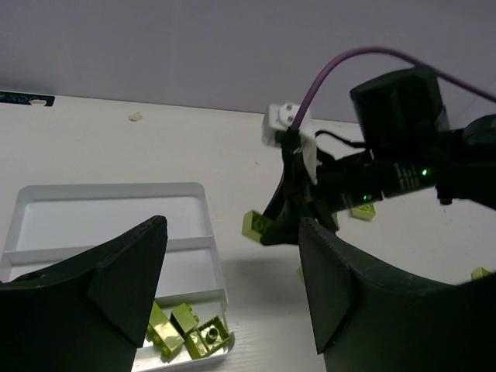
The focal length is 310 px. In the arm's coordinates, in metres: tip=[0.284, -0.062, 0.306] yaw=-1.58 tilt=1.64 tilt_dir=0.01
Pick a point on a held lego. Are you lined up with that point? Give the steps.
Held lego: pixel (257, 224)
Spot straight below the gripper: (172, 368)
Gap right in the image ~ 0.073 m
Gap up in the image ~ 0.141 m
Image right, in the arm's axes = (cos(yaw), sin(yaw)) = (cos(-1.58), sin(-1.58)) = (-0.009, -1.000)
Image up, in the arm's axes = (-sin(yaw), cos(yaw)) = (1.000, -0.009)
Move = gap right * image right + gap up * image up = 0.073 * (-0.009, -1.000) + 0.141 * (1.000, -0.009) = (0.140, -0.074) m
New position = tip + move = (0.284, -0.062) + (0.140, -0.074) = (0.424, -0.136) m
Length of the move = sqrt(0.140**2 + (-0.074)**2) = 0.158 m
Lined up (within 0.02 m)? 0.158 >= 0.02, so no
